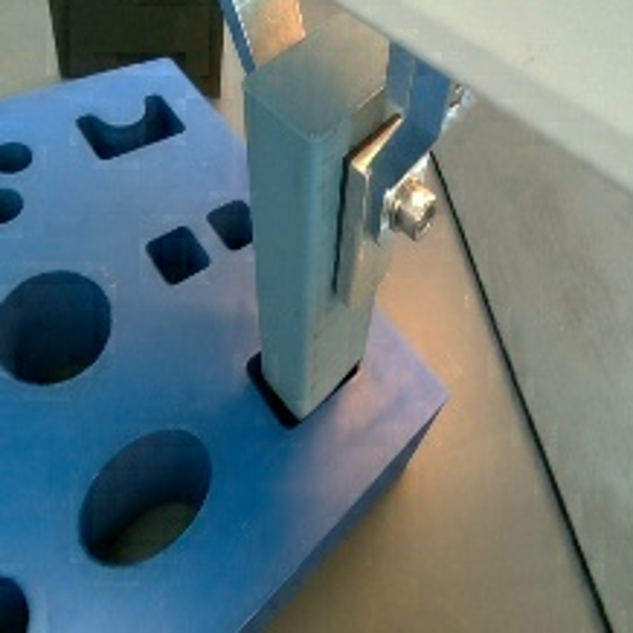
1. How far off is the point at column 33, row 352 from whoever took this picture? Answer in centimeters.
19.1 cm from the camera.
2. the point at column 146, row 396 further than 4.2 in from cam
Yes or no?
yes
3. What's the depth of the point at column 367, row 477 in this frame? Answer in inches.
6.6 in, roughly.
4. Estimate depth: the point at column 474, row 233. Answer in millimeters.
About 334 mm from the camera.
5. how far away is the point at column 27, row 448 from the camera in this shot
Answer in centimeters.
Looks like 14.3 cm.
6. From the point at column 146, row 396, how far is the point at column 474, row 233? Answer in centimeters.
25.4 cm
